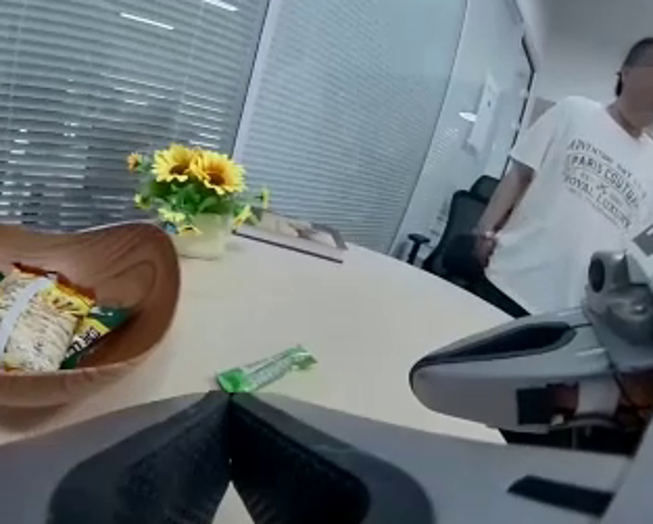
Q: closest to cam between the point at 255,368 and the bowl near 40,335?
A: the bowl near 40,335
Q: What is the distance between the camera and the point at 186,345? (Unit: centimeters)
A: 28.5 cm
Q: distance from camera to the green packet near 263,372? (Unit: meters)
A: 0.282 m
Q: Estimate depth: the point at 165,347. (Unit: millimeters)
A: 269 mm
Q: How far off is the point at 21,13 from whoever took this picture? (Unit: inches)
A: 11.4 in
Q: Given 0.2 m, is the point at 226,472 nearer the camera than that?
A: yep
